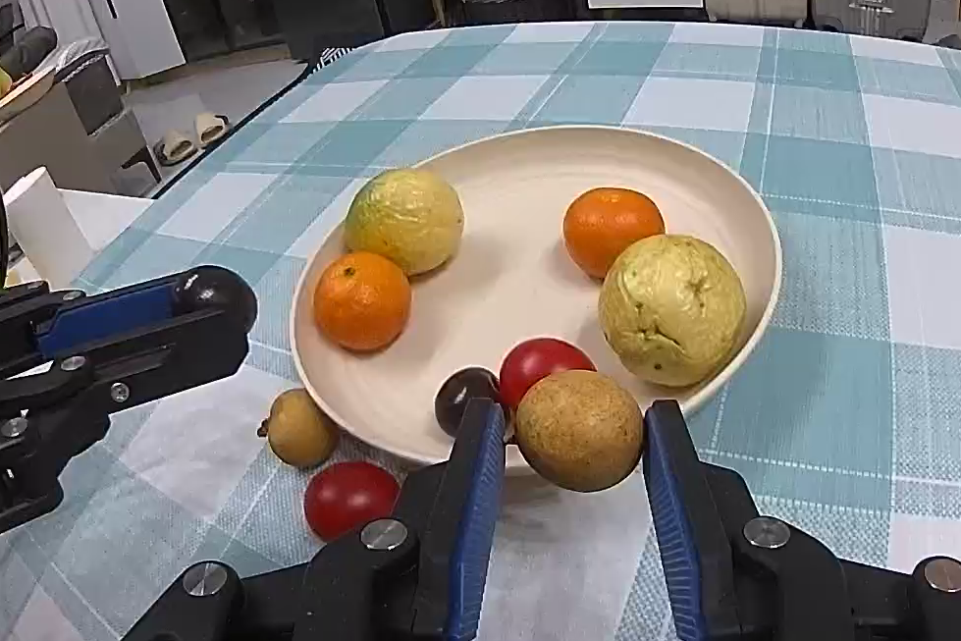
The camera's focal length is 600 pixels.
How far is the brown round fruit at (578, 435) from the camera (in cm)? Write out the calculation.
Physical span ≈ 2.5 cm
Edges: (578, 370), (578, 491)
Span in pixels = 491 - 370 = 121 px
Distance from the camera = focal length × physical span / span in pixels = 600 × 2.5 / 121 = 12.4 cm
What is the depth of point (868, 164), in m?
0.31
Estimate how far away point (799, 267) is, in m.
0.26
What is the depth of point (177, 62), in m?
2.44
